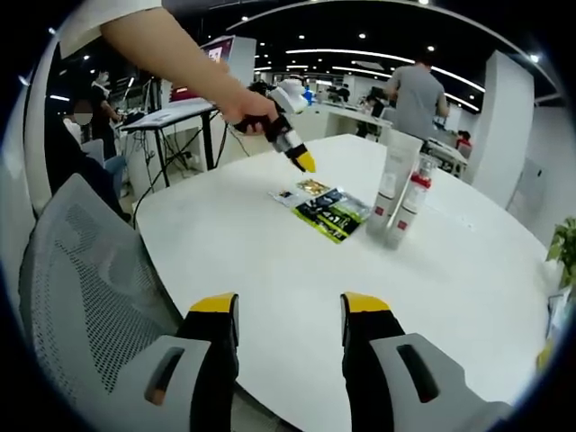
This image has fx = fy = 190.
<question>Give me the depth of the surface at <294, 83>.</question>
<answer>30.5 centimetres.</answer>
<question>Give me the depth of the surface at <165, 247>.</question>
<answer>27.0 centimetres.</answer>
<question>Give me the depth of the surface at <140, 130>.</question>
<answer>36.9 centimetres.</answer>
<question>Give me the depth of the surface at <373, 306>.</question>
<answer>8.4 centimetres.</answer>
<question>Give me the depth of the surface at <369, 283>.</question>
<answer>24.7 centimetres.</answer>
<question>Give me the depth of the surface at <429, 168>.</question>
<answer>23.9 centimetres.</answer>
